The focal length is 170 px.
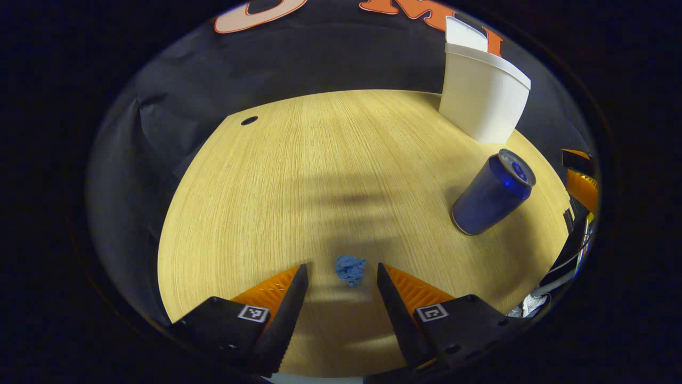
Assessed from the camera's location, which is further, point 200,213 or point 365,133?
point 365,133

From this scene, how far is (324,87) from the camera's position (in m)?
0.405

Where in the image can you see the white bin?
(482, 98)

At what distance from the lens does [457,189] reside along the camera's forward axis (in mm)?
201

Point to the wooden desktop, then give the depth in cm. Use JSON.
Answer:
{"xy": [319, 176], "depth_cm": 22.6}

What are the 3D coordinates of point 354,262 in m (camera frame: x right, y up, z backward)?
(0.012, -0.071, -0.149)

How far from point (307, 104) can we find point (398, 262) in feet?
1.452

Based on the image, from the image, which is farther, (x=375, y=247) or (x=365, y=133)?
(x=365, y=133)

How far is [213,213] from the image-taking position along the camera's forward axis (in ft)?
0.650

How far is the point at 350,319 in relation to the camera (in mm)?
120

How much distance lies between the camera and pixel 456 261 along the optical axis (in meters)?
0.145

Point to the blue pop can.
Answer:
(493, 193)

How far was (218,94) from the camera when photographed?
31.9 centimetres

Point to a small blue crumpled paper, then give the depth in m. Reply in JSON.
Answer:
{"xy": [349, 270], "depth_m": 0.146}

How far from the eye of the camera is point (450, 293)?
0.124 meters

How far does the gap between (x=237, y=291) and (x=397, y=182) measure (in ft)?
0.811

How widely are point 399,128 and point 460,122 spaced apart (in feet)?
0.575

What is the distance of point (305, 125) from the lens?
1.032 feet

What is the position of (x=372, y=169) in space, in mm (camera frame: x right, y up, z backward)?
(43, 42, -229)

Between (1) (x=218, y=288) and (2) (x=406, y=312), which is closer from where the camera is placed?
(2) (x=406, y=312)

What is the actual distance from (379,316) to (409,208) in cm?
13.9
